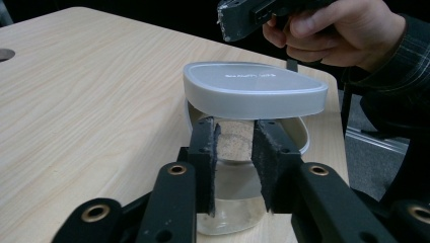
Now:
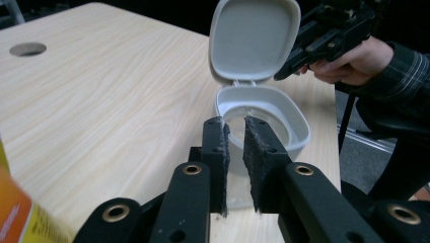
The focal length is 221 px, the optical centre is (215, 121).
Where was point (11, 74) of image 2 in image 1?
out of view
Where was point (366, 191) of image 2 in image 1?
[376, 195]
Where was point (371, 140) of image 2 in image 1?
[378, 140]
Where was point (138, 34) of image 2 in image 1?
[120, 37]
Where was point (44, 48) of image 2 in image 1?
[12, 54]
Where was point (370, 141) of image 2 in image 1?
[377, 141]
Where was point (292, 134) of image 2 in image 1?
hidden
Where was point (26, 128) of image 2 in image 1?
out of view
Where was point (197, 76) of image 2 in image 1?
[182, 78]
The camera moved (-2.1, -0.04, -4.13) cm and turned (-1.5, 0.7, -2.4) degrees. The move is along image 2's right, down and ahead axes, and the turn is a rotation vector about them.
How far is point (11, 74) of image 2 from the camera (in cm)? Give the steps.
Same point in image 1: out of view, so can't triangulate
Depth by eye ≈ 31.7 cm
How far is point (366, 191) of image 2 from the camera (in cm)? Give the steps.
Same point in image 1: (376, 195)
Lens distortion: small
Without the rotation = (376, 195) rotated by (1.5, -0.7, 2.4) degrees = (367, 194)
Shift in y = 194 − 191 = 3 px, too small to triangulate
Depth by eye ≈ 108.0 cm
